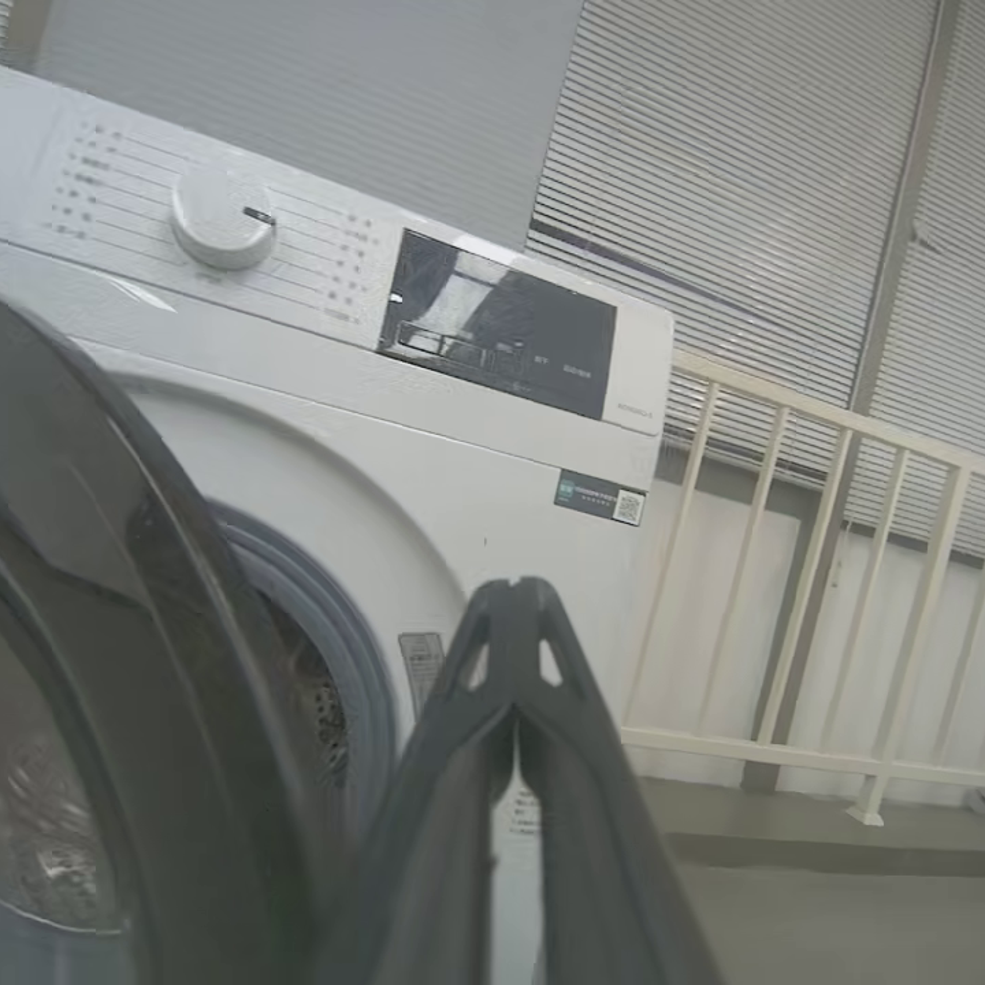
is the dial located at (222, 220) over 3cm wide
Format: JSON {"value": true}
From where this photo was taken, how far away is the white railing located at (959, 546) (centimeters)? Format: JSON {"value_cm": 150.8}
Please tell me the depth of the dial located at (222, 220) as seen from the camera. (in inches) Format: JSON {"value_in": 14.1}
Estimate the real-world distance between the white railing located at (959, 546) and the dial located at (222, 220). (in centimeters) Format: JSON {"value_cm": 163.4}
